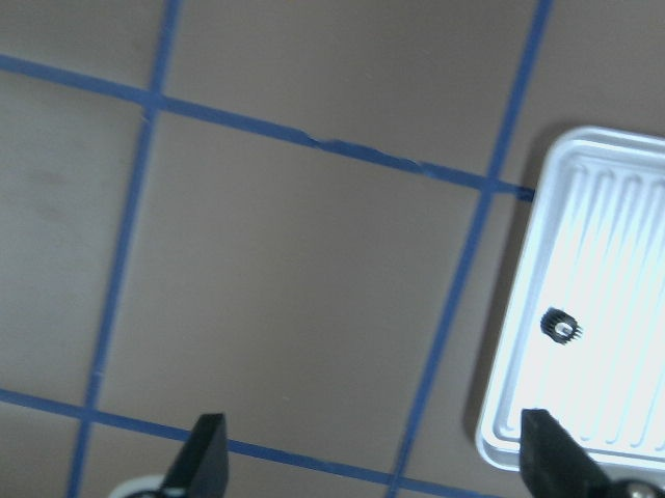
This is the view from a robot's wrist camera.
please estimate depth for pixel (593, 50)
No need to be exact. About 13 inches.
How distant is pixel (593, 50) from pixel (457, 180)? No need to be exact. About 5 inches.
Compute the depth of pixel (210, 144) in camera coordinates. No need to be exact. About 13 inches.
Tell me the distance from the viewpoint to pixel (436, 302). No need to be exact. About 14 inches.
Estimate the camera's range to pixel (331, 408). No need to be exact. About 14 inches.
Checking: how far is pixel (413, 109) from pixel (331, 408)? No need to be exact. About 9 inches.
